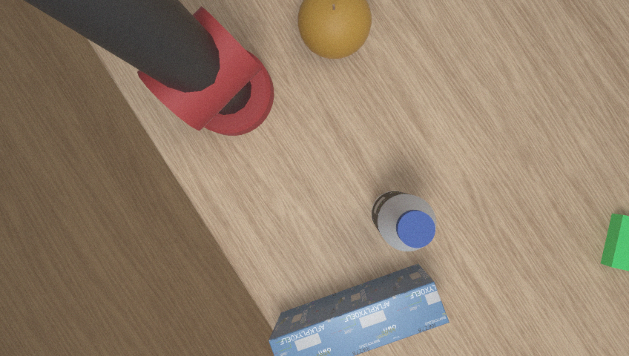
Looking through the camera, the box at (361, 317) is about 446 millimeters away.
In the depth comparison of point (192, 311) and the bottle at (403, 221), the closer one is the bottle at (403, 221).
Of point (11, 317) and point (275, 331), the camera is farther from point (11, 317).
